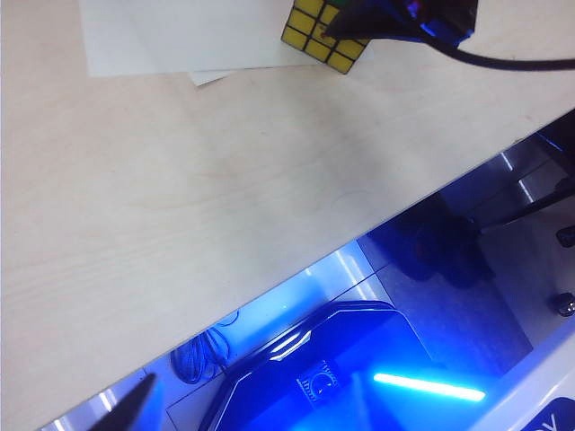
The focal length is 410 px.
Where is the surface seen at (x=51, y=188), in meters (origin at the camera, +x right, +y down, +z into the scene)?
(-0.151, -0.018, 0.255)

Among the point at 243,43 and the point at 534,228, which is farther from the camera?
the point at 534,228

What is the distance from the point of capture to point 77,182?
0.26m

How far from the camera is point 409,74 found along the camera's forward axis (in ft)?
1.09

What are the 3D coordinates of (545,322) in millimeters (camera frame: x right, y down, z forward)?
(728, 309, 1190)

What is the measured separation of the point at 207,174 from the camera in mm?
280

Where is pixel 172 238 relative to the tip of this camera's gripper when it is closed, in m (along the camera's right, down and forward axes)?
(-0.071, -0.024, 0.172)

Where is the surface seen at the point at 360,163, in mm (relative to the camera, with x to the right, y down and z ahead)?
(50, -40, 309)

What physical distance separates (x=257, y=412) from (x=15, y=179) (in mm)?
767

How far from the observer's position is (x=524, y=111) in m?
0.35

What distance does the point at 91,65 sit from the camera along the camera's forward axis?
0.901 ft

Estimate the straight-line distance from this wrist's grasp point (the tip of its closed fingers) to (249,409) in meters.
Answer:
0.87

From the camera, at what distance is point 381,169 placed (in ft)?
1.02

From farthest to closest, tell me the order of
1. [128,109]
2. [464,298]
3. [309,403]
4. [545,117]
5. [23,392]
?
[464,298]
[309,403]
[545,117]
[128,109]
[23,392]

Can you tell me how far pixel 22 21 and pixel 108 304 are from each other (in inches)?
7.73

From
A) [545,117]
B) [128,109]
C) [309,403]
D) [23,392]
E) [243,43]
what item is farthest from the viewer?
[309,403]

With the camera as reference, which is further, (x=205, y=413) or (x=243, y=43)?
(x=205, y=413)

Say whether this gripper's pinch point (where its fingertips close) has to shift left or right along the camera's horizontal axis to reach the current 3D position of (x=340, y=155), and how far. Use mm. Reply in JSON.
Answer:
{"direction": "right", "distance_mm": 43}

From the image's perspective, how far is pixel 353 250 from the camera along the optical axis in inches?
43.70

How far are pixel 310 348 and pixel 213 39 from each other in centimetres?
77.5

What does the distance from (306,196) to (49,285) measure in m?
0.17

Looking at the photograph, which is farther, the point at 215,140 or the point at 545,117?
the point at 545,117

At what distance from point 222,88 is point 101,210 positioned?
11.8 cm

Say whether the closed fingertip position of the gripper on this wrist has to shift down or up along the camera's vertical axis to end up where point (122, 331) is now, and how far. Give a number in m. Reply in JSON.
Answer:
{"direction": "down", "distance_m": 0.032}

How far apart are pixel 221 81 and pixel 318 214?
0.389 ft

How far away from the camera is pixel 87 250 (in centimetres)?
25.4

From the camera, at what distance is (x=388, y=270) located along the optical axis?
111.1 cm
